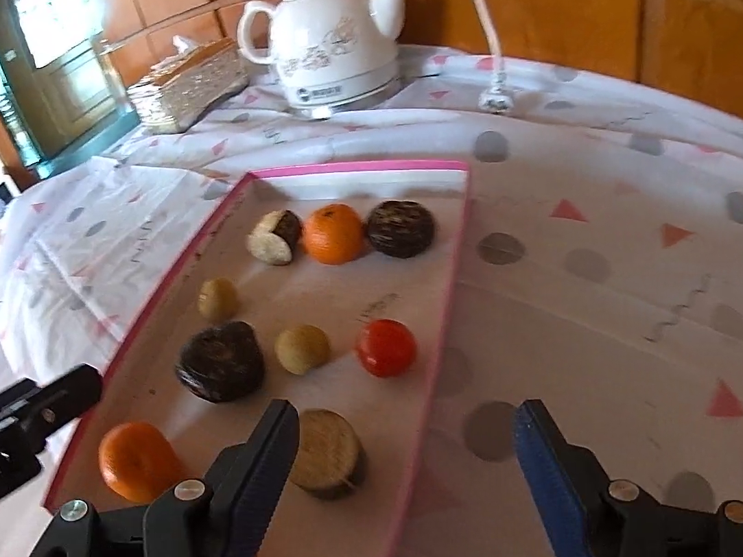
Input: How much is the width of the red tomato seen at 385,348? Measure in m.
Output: ~0.031 m.
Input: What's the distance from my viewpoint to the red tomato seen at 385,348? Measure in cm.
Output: ~20.0 cm.
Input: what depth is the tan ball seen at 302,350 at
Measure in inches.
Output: ~8.2 in.
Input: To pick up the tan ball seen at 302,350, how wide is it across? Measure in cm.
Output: ~3.0 cm.
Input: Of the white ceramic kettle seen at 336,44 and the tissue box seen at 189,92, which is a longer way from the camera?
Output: The tissue box.
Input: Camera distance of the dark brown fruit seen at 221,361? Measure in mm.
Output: ~202 mm.
